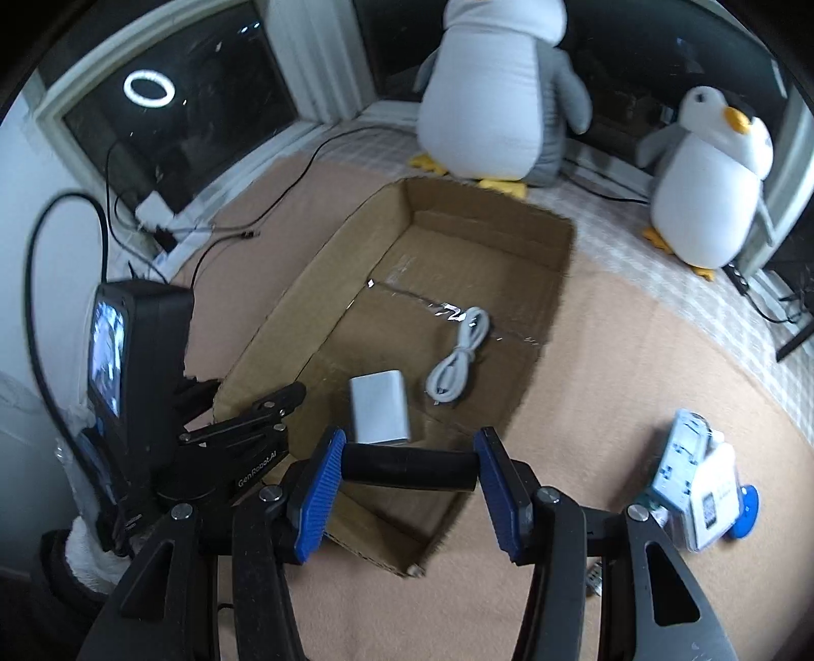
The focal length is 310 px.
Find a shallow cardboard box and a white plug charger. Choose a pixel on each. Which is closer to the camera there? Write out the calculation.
Shallow cardboard box: pixel (509, 229), depth: about 24.7 cm
White plug charger: pixel (379, 407), depth: about 20.0 cm
Comparison: 20.0 < 24.7
Answer: white plug charger
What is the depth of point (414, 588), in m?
0.171
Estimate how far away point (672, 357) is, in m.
0.206
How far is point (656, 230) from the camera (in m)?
0.254
